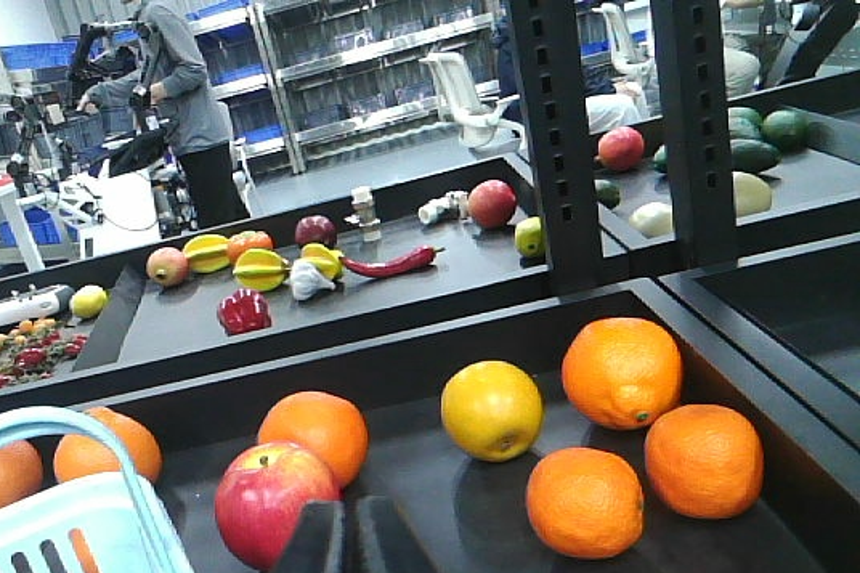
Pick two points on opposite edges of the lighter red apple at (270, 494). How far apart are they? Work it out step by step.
True size ≈ 8.9 cm
Opposite edges: (225, 540), (311, 454)
Size in the image = √((311 - 225)² + (540 - 454)²) = 122 px
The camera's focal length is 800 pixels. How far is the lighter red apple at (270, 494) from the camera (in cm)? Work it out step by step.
Depth = focal length × true size / size in the image = 800 × 8.9 / 122 = 58.4 cm
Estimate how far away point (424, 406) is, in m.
0.820
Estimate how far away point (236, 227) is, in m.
1.614
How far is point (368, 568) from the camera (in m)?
0.096
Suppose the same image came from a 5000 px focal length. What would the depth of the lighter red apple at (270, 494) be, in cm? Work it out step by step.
Depth = focal length × true size / size in the image = 5000 × 8.9 / 122 = 364.8 cm
